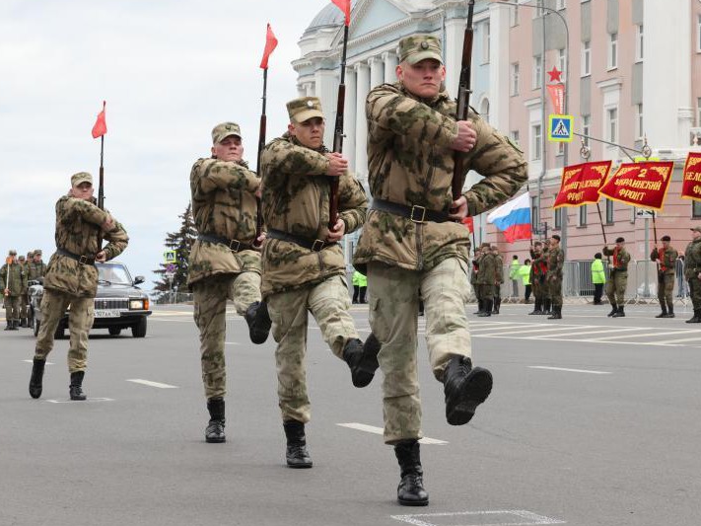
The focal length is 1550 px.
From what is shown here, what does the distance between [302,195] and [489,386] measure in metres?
2.36

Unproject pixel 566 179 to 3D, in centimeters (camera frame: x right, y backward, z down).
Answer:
(616, -4393, -239)

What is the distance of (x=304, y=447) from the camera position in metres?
8.35

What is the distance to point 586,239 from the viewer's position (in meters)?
59.1

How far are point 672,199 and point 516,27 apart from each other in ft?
49.9

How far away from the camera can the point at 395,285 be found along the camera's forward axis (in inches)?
271

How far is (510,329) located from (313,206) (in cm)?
2071

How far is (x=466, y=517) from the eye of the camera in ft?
21.5

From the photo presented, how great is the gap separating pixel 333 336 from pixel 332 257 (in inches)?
21.7

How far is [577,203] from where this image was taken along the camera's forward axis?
43.2 m

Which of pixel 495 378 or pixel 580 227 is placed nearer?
pixel 495 378

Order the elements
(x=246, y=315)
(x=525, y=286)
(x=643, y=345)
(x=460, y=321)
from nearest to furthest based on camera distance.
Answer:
(x=460, y=321) < (x=246, y=315) < (x=643, y=345) < (x=525, y=286)

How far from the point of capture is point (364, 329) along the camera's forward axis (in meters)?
30.4

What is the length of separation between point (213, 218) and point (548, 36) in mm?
55168

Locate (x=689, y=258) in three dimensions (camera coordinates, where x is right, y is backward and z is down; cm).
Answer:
(710, -3220, -10)

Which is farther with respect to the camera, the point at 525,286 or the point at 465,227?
the point at 525,286

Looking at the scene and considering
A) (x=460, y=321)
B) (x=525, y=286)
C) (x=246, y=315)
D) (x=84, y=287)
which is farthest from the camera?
(x=525, y=286)

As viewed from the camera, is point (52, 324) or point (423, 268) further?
point (52, 324)

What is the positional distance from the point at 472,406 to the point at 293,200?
2397 mm

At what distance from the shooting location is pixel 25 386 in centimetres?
1516

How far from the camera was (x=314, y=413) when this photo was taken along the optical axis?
37.3ft

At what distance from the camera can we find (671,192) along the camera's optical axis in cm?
5412

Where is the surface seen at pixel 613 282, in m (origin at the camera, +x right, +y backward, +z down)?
(6.04, -35.38, 0.46)
